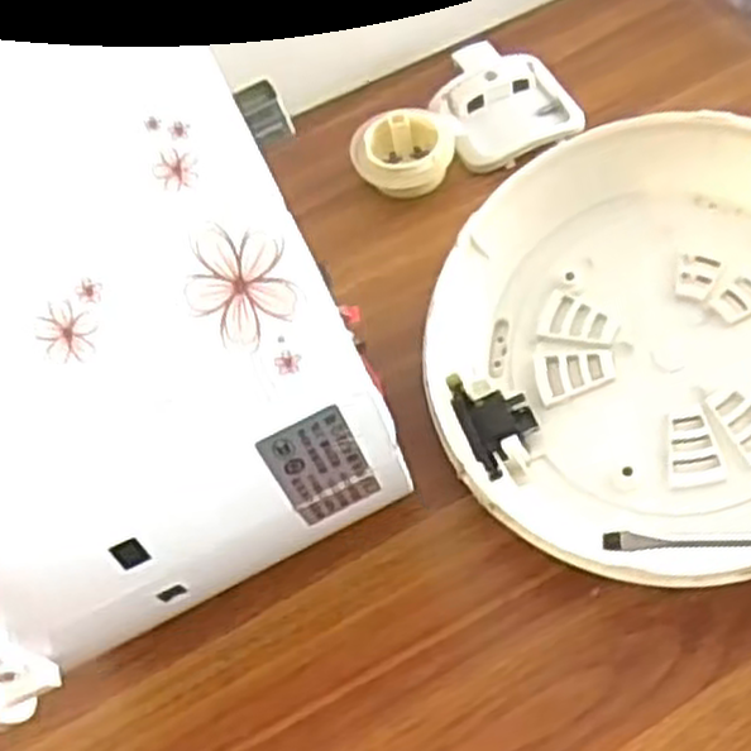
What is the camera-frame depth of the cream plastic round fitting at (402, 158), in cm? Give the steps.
Edge pixels: (349, 152), (455, 152)
True size across the view ≈ 5.7 cm
Apparent size = 455 - 349 = 106 px
Focal length ≈ 960 px
Depth = focal length * true size / apparent size = 960 * 5.7 / 106 = 51.6 cm
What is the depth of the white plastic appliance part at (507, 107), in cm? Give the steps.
Edge pixels: (465, 46), (531, 152)
True size across the view ≈ 7.0 cm
Apparent size = sqrt((531 - 465)^2 + (152 - 46)^2) = 125 px
Depth = focal length * true size / apparent size = 960 * 7.0 / 125 = 53.8 cm
